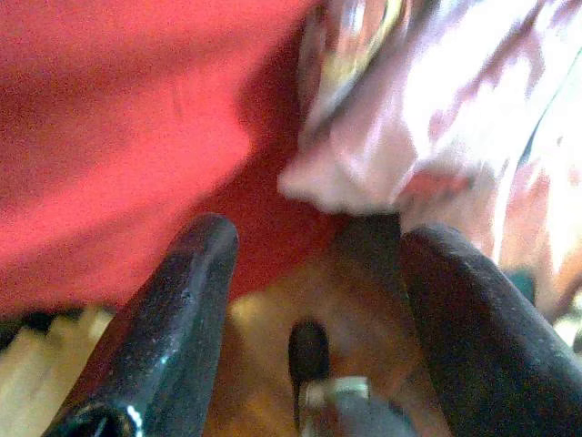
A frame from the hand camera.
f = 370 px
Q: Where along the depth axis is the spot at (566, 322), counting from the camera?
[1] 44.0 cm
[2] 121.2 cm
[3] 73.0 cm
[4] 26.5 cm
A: 4
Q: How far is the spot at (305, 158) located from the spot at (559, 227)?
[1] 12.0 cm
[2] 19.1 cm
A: 2
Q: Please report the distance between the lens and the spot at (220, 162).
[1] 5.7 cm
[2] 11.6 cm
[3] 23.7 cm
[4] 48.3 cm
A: 3
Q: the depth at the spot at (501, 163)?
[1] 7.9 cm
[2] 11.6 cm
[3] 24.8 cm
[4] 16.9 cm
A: 3
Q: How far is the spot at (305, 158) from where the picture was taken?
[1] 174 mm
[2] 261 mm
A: 2
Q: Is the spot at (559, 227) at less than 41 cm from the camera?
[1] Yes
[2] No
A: 1
